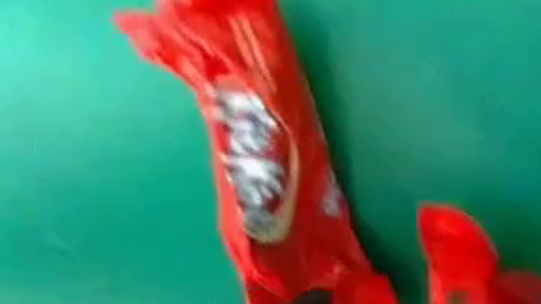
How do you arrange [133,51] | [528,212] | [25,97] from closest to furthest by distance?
1. [528,212]
2. [133,51]
3. [25,97]

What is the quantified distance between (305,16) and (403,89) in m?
0.030

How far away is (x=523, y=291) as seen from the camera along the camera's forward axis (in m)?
0.111

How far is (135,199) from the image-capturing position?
17.6 centimetres

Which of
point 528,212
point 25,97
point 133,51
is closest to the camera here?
point 528,212

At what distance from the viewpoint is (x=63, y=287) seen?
7.63 inches

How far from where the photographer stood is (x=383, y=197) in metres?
0.136

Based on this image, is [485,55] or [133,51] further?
[133,51]

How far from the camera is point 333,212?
0.131m

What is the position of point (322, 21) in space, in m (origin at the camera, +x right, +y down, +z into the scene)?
(0.012, -0.029, 0.143)

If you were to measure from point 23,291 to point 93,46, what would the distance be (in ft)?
0.264

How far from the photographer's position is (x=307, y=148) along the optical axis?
0.423 feet

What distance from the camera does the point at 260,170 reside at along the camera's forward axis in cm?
12.7

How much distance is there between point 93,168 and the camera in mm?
184

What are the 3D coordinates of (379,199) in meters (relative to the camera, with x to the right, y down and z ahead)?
(0.025, 0.011, 0.136)

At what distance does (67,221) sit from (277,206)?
3.45 inches

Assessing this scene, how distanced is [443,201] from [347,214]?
0.021m

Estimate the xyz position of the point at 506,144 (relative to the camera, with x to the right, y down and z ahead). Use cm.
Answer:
(4.8, -0.2, 12.1)

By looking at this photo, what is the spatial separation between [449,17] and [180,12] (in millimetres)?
55

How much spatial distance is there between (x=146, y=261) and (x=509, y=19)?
11.4 cm

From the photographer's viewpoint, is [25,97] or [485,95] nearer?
[485,95]

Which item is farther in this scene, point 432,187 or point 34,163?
point 34,163

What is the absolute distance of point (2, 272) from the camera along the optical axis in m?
0.208
